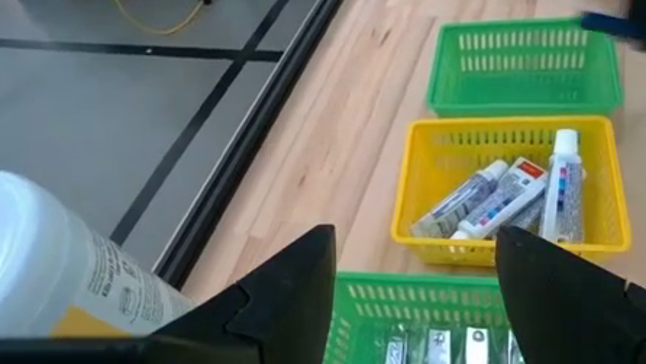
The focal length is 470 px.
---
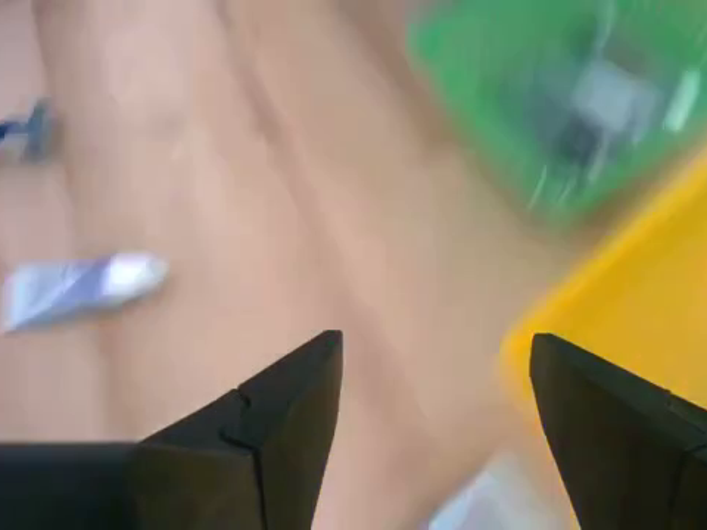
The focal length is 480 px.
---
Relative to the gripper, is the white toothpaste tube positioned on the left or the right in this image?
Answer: left
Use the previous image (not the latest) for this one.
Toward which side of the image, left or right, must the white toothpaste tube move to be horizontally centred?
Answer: left
